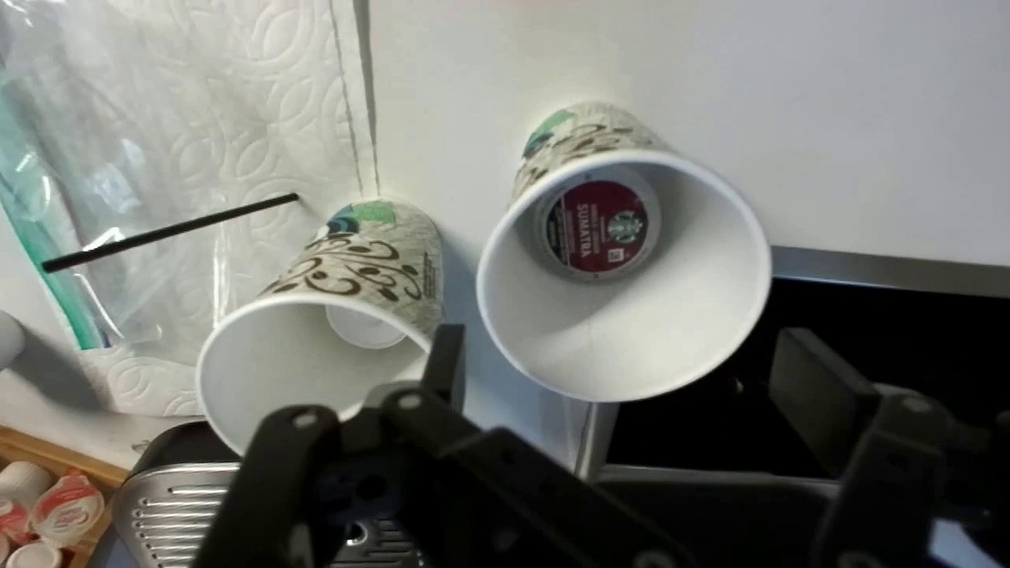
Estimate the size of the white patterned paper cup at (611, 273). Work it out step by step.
Real size: about 8.5 cm
Endpoints: (536, 380), (690, 162)
Size in pixels = sqrt((690 - 536)^2 + (380 - 162)^2) = 267 px
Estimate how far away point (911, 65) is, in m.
0.25
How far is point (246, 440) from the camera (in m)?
0.21
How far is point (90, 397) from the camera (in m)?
0.35
